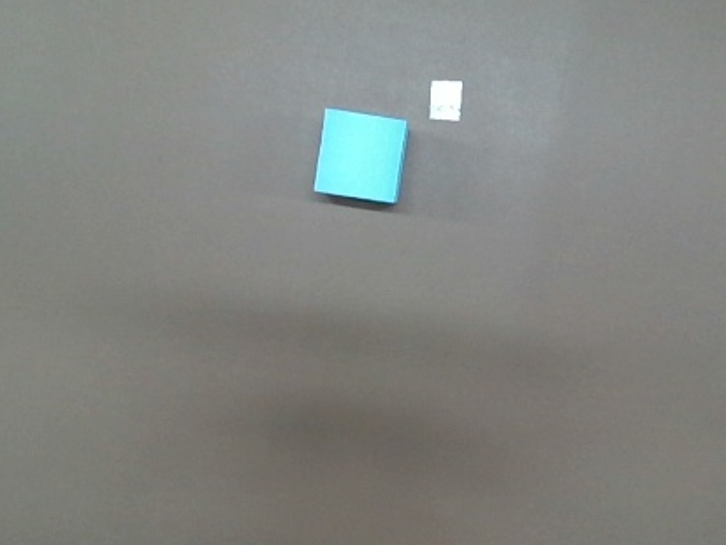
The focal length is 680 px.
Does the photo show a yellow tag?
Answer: Nope.
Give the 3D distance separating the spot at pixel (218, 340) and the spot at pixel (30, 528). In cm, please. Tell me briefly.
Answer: I get 25.4 cm.
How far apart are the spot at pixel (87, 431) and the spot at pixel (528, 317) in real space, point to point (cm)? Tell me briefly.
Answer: 39.8 cm or so.
